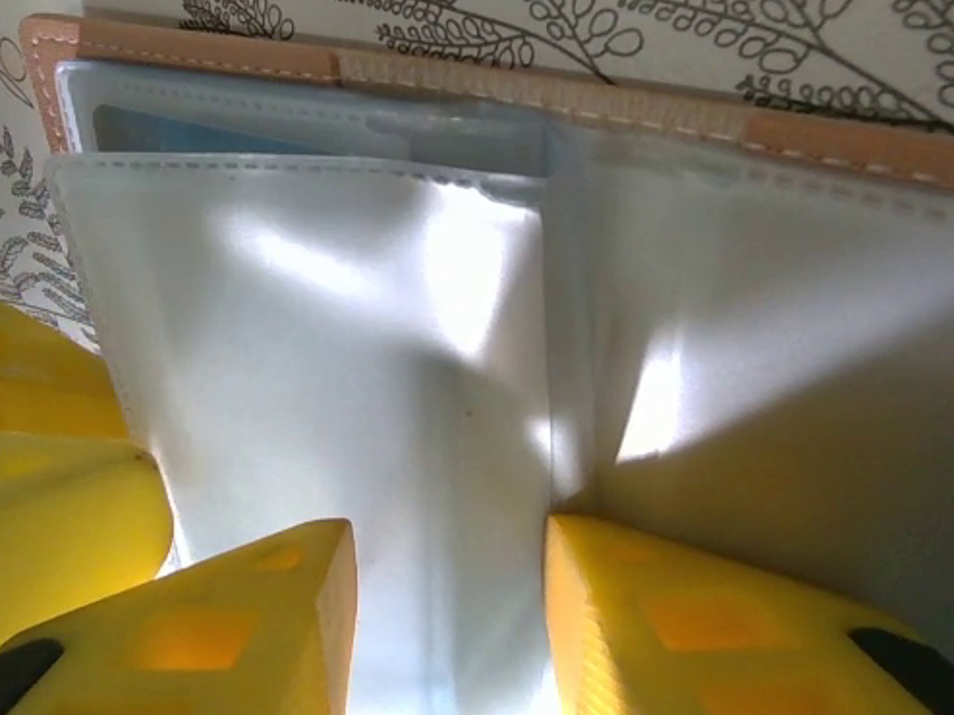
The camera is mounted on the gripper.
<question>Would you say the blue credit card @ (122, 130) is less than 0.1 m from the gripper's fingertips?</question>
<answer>Yes.</answer>
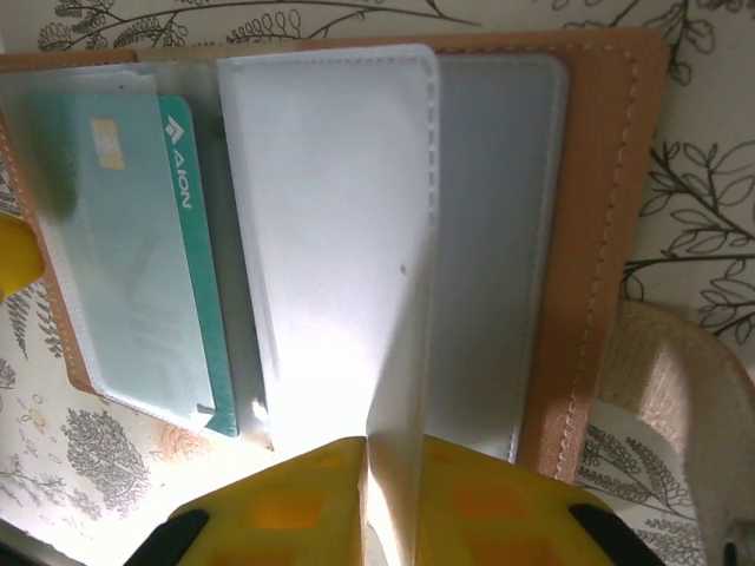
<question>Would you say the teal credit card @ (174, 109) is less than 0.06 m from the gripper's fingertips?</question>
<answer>No.</answer>
